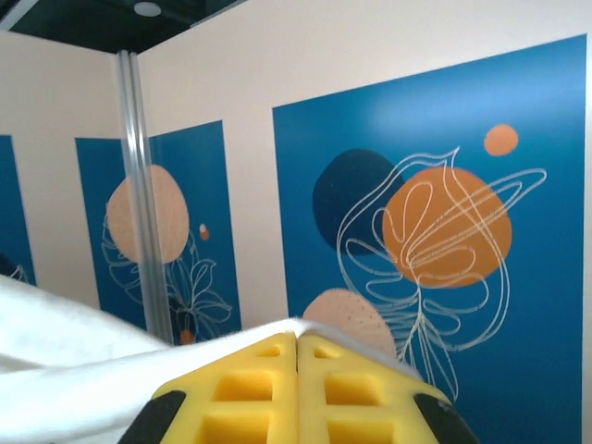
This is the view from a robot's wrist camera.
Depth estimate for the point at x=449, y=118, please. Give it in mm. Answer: 449 mm.
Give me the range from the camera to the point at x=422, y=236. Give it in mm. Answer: 489 mm.
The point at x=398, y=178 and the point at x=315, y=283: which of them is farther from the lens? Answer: The point at x=315, y=283.
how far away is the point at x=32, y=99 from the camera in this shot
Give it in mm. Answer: 677 mm.
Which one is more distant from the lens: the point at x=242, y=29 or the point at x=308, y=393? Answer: The point at x=242, y=29.
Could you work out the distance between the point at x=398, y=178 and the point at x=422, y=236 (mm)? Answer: 84 mm.
